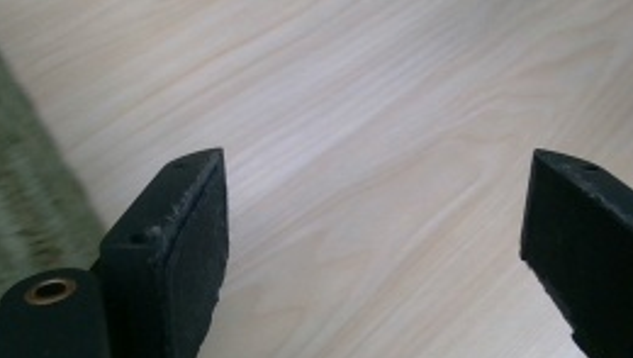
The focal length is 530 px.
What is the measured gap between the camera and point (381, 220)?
10.26 inches

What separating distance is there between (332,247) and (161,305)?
18.6 cm

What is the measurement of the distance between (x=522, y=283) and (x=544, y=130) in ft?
0.283

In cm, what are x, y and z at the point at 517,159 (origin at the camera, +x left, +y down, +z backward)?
(-10.7, -1.0, -27.6)

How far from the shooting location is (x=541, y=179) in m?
0.094

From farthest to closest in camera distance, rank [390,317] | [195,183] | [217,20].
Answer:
1. [217,20]
2. [390,317]
3. [195,183]

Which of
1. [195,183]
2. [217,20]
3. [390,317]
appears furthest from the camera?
[217,20]

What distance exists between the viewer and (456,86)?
0.948 ft

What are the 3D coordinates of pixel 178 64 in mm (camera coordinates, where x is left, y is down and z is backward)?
(74, -62, -284)

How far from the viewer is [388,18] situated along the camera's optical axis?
30.2 centimetres

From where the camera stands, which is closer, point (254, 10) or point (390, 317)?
point (390, 317)

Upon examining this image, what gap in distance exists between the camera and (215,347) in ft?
0.778

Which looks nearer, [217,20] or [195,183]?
[195,183]

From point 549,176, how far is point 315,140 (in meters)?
0.187

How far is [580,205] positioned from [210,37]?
24.4cm

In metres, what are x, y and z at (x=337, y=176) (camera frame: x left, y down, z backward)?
(-0.011, -0.001, -0.267)

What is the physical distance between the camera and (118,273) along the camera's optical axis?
0.231ft

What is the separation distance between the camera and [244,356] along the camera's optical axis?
23.6 centimetres

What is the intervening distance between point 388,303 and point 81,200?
0.477 feet

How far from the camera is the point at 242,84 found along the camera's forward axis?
282mm

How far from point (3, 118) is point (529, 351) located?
23.9 cm

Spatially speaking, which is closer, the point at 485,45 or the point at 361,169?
the point at 361,169

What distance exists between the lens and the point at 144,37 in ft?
0.945
